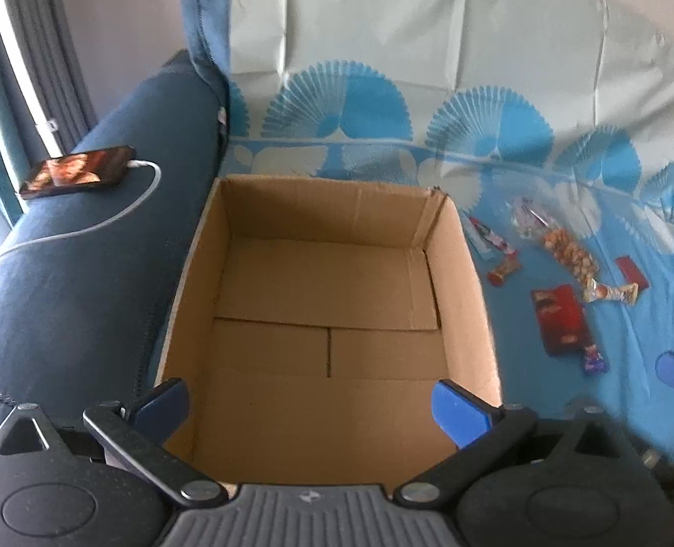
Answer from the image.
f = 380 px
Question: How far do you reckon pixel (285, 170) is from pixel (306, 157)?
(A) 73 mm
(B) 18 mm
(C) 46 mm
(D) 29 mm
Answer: C

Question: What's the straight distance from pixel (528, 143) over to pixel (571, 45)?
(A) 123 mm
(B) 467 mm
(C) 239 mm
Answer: C

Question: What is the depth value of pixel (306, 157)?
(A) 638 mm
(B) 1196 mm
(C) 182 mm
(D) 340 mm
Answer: A

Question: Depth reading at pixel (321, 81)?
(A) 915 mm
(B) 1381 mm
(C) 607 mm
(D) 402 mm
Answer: C

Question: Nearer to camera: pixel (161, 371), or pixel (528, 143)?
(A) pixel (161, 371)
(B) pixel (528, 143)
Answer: A

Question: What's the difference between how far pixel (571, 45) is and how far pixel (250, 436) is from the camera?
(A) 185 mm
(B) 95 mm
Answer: A

